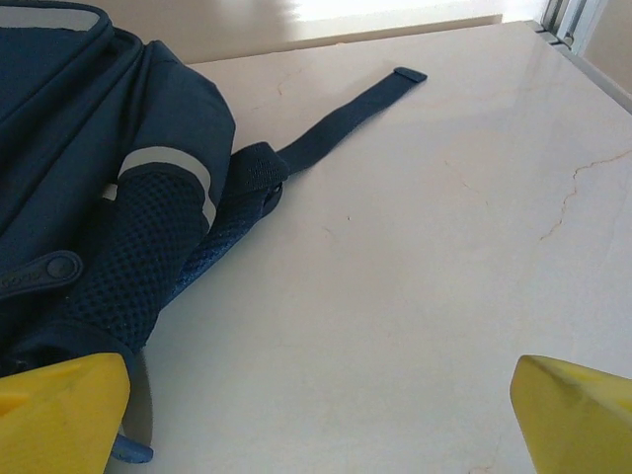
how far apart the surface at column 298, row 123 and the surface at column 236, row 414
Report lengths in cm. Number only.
21.6
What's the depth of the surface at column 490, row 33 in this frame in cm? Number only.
38.6
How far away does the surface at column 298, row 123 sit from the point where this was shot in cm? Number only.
30.2
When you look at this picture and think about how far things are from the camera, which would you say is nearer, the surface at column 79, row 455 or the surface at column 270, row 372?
surface at column 79, row 455
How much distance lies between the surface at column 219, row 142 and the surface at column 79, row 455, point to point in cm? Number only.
14.0
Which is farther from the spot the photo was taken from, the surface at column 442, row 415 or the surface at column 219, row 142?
surface at column 219, row 142
